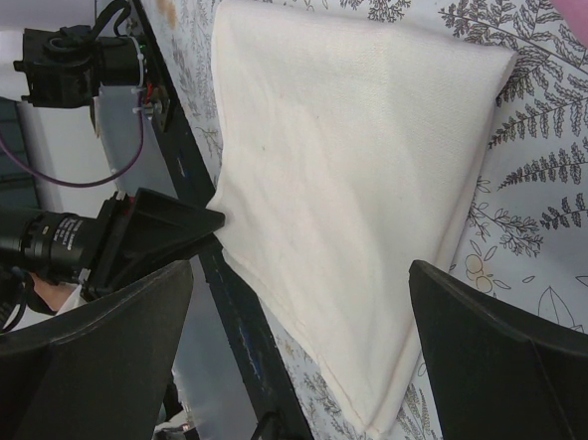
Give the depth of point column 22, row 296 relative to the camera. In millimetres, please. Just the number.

324

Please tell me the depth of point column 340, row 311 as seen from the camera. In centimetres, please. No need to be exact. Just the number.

27

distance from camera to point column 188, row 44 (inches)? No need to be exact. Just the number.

16

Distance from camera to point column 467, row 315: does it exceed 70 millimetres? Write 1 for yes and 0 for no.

1

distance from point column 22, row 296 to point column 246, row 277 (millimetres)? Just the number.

189

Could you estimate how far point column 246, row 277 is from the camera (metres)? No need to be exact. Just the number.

0.39

